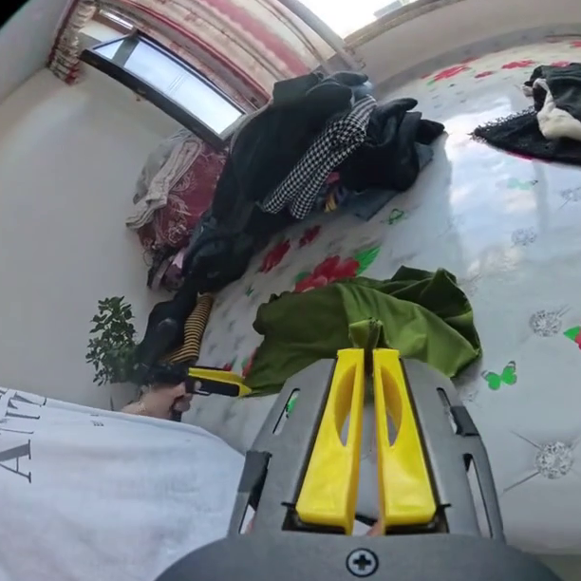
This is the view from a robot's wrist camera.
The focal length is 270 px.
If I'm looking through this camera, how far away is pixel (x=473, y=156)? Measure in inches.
Looks like 23.2 inches.

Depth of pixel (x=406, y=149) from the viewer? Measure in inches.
Around 26.0 inches.

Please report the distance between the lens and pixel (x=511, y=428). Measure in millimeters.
It's about 216 millimeters away.

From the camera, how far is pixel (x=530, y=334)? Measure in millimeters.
The camera is 265 millimeters from pixel (x=530, y=334).

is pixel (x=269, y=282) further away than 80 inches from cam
no

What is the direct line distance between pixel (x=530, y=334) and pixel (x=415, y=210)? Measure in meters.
About 0.442 meters apart.

